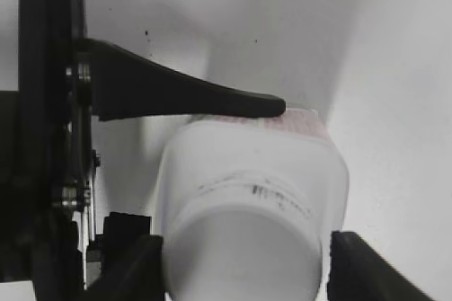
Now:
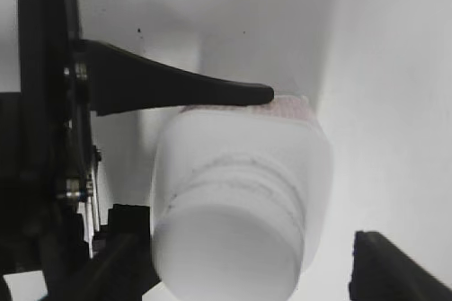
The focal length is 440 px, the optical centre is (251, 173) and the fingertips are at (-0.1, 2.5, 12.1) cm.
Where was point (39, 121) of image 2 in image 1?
[37, 123]
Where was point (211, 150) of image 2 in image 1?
[220, 165]
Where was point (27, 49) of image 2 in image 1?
[26, 47]
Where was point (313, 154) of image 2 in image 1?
[326, 174]
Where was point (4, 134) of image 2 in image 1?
out of view
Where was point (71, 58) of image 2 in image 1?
[74, 58]
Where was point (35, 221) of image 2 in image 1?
[28, 230]
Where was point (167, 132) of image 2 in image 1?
[173, 143]
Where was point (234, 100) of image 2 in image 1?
[244, 111]
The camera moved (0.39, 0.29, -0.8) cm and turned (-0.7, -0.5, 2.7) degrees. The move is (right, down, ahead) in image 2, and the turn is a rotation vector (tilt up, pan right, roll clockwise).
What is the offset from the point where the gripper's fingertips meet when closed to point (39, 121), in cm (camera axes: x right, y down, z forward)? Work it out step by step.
Same point in image 1: (37, 123)
Lens distortion: small
With the camera's turn undone = (37, 123) rotated by (0.7, 0.5, -2.7) degrees = (39, 128)
Disparity in y = 128 - 121 = 7 px, too small to triangulate
Estimated depth: about 14.2 cm
Right of the camera = (x - centre x) * depth / focal length = (39 - 251) * 14.2 / 440 = -6.8 cm
Down from the camera = (y - centre y) * depth / focal length = (121 - 173) * 14.2 / 440 = -1.7 cm
From the fingertips = (right, down, depth) - fingertips = (-6.8, -1.7, 14.2) - (-0.1, 2.5, 12.1) = (-6.7, -4.2, 2.1) cm
Between the fingers? no
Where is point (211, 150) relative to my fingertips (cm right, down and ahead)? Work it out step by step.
Same point in image 1: (220, 165)
Lens distortion: small
With the camera's turn undone = (220, 165) rotated by (0.7, 0.5, -2.7) degrees = (223, 161)
Disparity in x = 223 - 211 = 12 px
Pixels from centre = 223 - 251 = -28 px
Depth = (focal length * move right - pixels from centre * move ahead) / disparity = (440 * 0.39 - (-28) * (-0.8)) / 12 = (171.6 - 22.4) / 12 = 149.2 / 12 = 12.4 cm
Right of the camera = (x - centre x) * depth / focal length = (211 - 251) * 12.4 / 440 = -1.1 cm
Down from the camera = (y - centre y) * depth / focal length = (150 - 173) * 12.4 / 440 = -0.6 cm
From the fingertips = (right, down, depth) - fingertips = (-1.1, -0.6, 12.4) - (-0.1, 2.5, 12.1) = (-1.0, -3.1, 0.3) cm
Between the fingers? no
